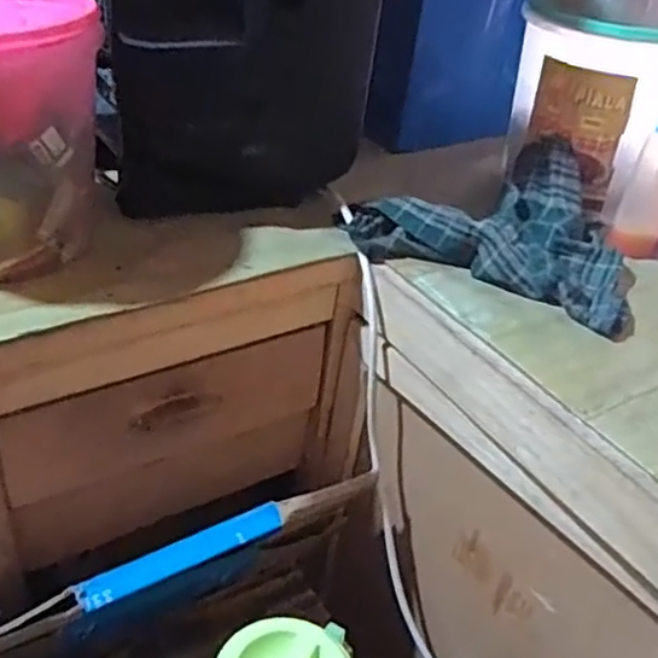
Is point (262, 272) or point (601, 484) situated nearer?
point (601, 484)

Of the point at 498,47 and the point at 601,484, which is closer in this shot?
the point at 601,484

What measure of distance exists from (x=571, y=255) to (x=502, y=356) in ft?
0.698

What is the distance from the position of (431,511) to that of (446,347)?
0.792ft

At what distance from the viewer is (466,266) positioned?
857mm

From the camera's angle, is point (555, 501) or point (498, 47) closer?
point (555, 501)

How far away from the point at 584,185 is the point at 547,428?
0.397 metres

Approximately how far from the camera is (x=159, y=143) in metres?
0.833

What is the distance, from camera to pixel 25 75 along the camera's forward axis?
2.122 feet

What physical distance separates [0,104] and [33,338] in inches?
8.61

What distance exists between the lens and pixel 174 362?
2.614 feet

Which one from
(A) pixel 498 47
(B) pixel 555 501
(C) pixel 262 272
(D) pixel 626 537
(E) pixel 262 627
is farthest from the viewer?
(A) pixel 498 47

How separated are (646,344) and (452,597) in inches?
15.16

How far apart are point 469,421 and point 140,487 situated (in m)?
0.405

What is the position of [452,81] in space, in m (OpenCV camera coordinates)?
(0.196, -0.400, 1.233)

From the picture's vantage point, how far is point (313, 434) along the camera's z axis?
1.034 meters

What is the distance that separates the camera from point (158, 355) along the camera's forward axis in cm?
78.5

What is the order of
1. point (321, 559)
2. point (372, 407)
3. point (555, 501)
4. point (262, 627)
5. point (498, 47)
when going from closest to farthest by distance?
point (262, 627), point (555, 501), point (372, 407), point (321, 559), point (498, 47)

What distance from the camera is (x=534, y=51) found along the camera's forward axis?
0.994 metres

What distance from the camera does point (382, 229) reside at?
2.898 feet

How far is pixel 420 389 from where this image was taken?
2.782 feet

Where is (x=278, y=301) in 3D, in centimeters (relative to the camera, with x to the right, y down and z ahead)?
(-6.0, -3.0, 83.7)

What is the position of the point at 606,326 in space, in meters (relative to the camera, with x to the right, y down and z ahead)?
(0.279, 0.000, 0.776)
